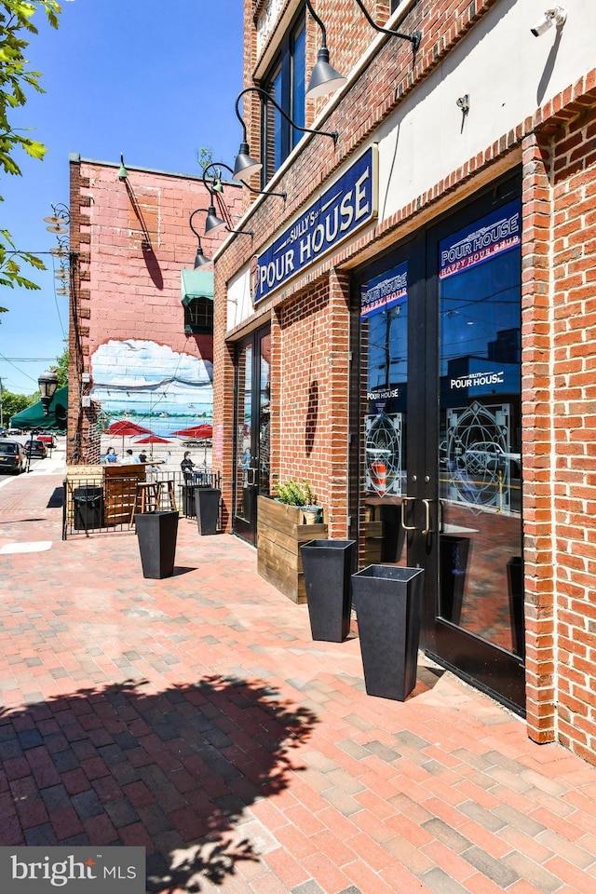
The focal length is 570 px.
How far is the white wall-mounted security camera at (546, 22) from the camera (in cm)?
307.8
